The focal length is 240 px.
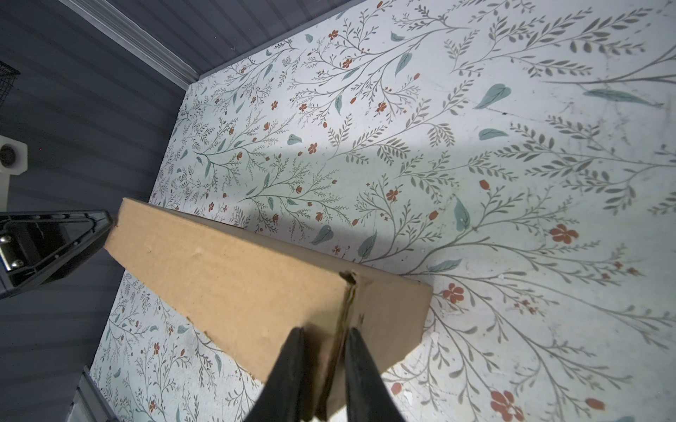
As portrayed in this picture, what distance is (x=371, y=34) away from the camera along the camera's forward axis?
34.7cm

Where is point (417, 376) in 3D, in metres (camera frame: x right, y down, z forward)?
(0.080, 0.139, 0.205)

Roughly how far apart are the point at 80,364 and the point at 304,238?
26.05 inches

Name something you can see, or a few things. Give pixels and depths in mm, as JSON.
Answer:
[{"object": "box", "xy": [238, 278], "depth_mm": 125}]

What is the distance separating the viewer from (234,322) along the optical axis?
11.9 centimetres

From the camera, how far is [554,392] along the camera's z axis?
0.161 metres

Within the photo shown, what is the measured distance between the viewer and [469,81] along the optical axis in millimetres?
251

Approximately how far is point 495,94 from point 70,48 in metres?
0.802

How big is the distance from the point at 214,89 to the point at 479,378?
68.0 centimetres

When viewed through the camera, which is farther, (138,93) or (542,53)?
(138,93)

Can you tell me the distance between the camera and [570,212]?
0.595 feet

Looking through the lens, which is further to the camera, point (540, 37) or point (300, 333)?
point (540, 37)

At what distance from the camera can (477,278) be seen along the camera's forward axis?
20.2cm

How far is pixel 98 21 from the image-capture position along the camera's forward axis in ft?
1.772

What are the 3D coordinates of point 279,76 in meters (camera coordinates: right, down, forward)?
(-0.085, -0.226, 0.445)

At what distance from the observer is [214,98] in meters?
0.565

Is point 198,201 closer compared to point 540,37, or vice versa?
point 540,37

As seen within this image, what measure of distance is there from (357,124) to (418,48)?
4.49 inches
